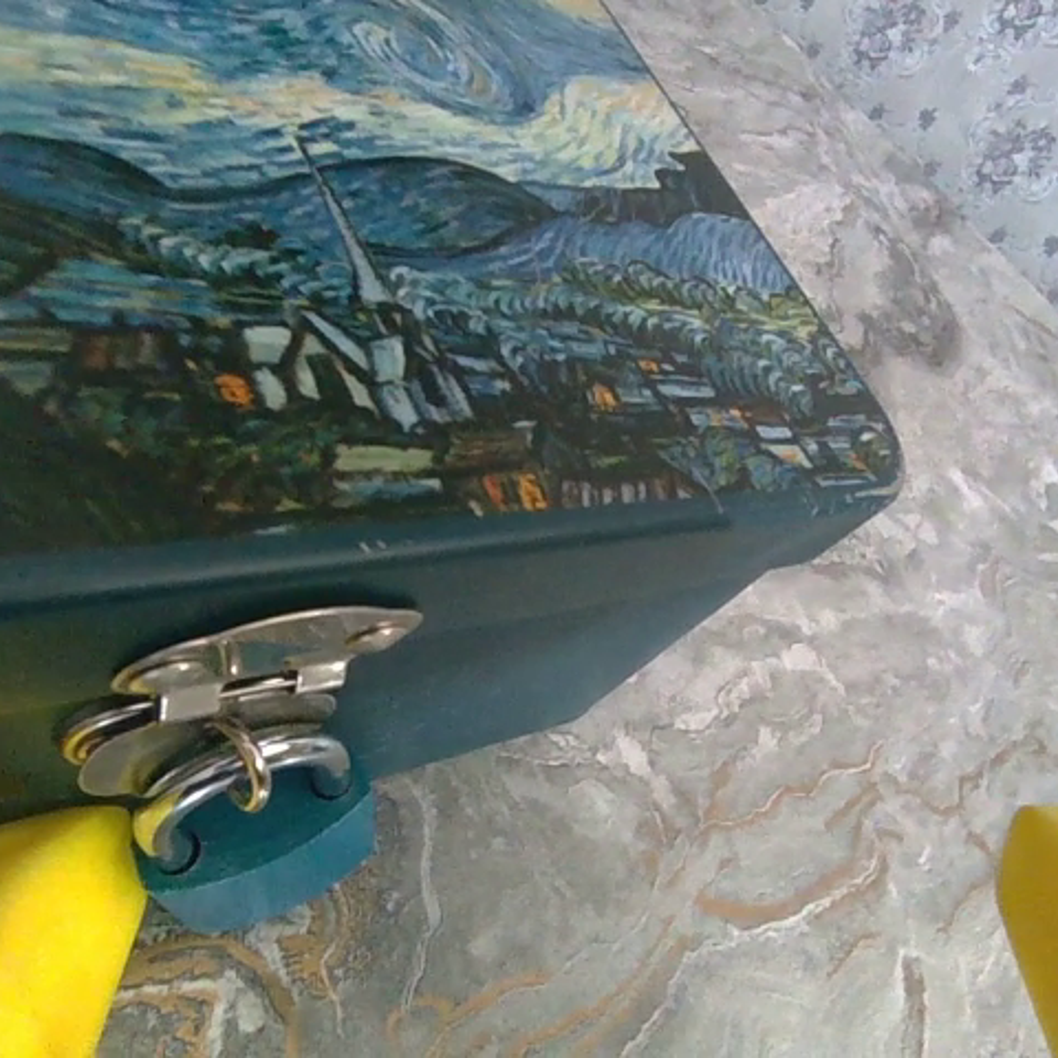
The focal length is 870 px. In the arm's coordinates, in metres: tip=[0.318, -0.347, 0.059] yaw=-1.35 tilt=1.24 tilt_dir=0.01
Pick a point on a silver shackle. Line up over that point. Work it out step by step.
Silver shackle: at (247, 772)
Going straight down, the gripper lands at: (414, 952)
Error right in the image ≈ -0.035 m
Error up in the image ≈ 0.001 m
Image right, in the arm's axes = (cos(yaw), sin(yaw)) = (cos(-1.35), sin(-1.35)) = (0.219, -0.976)
Image up, in the arm's axes = (-sin(yaw), cos(yaw)) = (0.976, 0.219)
Move = error right * image right + error up * image up = -0.035 * (0.219, -0.976) + 0.001 * (0.976, 0.219) = (-0.007, 0.034) m
New position = tip + move = (0.318, -0.347) + (-0.007, 0.034) = (0.311, -0.313) m
Length of the move = sqrt((-0.007)^2 + 0.034^2) = 0.035 m
Already lined up (within 0.02 m)? 0.035 >= 0.02, so no
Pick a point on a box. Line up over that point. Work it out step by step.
Box: at (349, 289)
Going straight down, the gripper lands at: (414, 952)
Error right in the image ≈ -0.043 m
Error up in the image ≈ 0.029 m
Image right, in the arm's axes = (cos(yaw), sin(yaw)) = (cos(-1.35), sin(-1.35)) = (0.219, -0.976)
Image up, in the arm's axes = (-sin(yaw), cos(yaw)) = (0.976, 0.219)
Move = error right * image right + error up * image up = -0.043 * (0.219, -0.976) + 0.029 * (0.976, 0.219) = (0.019, 0.048) m
New position = tip + move = (0.318, -0.347) + (0.019, 0.048) = (0.337, -0.299) m
Length of the move = sqrt(0.019^2 + 0.048^2) = 0.052 m
Already lined up (within 0.02 m)? 0.052 >= 0.02, so no
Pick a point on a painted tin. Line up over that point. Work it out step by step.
Painted tin: at (283, 331)
Going straight down, the gripper lands at: (414, 952)
Error right in the image ≈ -0.047 m
Error up in the image ≈ 0.021 m
Image right, in the arm's axes = (cos(yaw), sin(yaw)) = (cos(-1.35), sin(-1.35)) = (0.219, -0.976)
Image up, in the arm's axes = (-sin(yaw), cos(yaw)) = (0.976, 0.219)
Move = error right * image right + error up * image up = -0.047 * (0.219, -0.976) + 0.021 * (0.976, 0.219) = (0.010, 0.050) m
New position = tip + move = (0.318, -0.347) + (0.010, 0.050) = (0.328, -0.297) m
Length of the move = sqrt(0.010^2 + 0.050^2) = 0.051 m
Already lined up (within 0.02 m)? 0.051 >= 0.02, so no
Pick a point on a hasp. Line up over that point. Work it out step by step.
Hasp: at (261, 653)
Going straight down, the gripper lands at: (414, 952)
Error right in the image ≈ -0.040 m
Error up in the image ≈ 0.001 m
Image right, in the arm's axes = (cos(yaw), sin(yaw)) = (cos(-1.35), sin(-1.35)) = (0.219, -0.976)
Image up, in the arm's axes = (-sin(yaw), cos(yaw)) = (0.976, 0.219)
Move = error right * image right + error up * image up = -0.040 * (0.219, -0.976) + 0.001 * (0.976, 0.219) = (-0.008, 0.039) m
New position = tip + move = (0.318, -0.347) + (-0.008, 0.039) = (0.310, -0.308) m
Length of the move = sqrt((-0.008)^2 + 0.039^2) = 0.040 m
Already lined up (within 0.02 m)? 0.040 >= 0.02, so no
